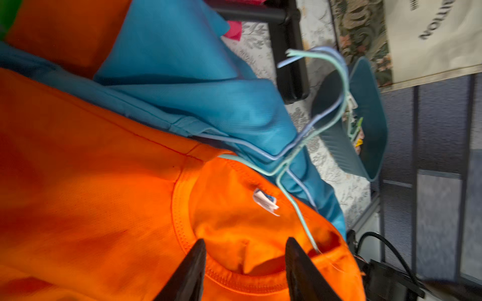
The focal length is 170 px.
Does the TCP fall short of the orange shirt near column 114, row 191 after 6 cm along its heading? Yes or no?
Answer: No.
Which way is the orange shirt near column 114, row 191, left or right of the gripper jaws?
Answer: I'd say left.
